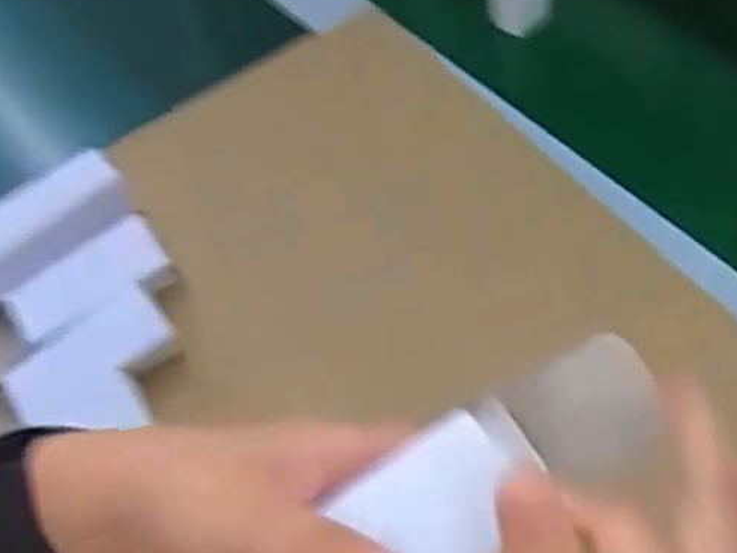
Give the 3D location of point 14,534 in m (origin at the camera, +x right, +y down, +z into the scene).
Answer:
(-0.117, 0.084, 0.335)

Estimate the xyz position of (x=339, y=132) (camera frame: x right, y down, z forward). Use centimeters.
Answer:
(-2.0, -10.3, 64.5)

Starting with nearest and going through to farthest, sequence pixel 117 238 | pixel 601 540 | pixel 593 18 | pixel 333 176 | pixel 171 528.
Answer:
pixel 601 540 → pixel 171 528 → pixel 117 238 → pixel 333 176 → pixel 593 18

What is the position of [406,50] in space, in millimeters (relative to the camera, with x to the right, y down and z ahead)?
(26, -160, 626)

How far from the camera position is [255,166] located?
2.192 feet

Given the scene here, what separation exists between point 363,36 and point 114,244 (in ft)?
0.72

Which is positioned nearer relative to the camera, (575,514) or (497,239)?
(575,514)

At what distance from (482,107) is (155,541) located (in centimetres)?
38.6

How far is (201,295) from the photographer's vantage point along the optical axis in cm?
68.1

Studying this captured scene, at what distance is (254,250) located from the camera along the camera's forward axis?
670 mm

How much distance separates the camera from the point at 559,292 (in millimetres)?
596

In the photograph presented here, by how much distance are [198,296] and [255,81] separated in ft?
0.53

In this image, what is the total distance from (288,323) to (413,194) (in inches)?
5.02

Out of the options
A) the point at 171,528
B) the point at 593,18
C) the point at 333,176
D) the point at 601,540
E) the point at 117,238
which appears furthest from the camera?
the point at 593,18

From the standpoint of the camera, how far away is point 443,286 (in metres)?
0.63

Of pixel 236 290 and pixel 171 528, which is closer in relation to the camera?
pixel 171 528

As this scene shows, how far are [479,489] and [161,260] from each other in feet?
1.11

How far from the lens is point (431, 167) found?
631 millimetres

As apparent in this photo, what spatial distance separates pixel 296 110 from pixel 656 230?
27.2cm

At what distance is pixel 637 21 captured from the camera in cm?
94.5

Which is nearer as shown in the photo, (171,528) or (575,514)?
(575,514)

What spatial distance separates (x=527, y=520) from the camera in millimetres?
260

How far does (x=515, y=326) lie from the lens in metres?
0.61
